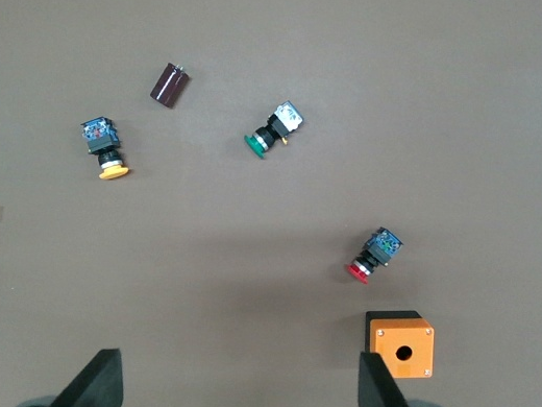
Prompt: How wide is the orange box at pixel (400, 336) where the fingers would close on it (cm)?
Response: 8.8

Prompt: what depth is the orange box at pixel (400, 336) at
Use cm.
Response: 53.5

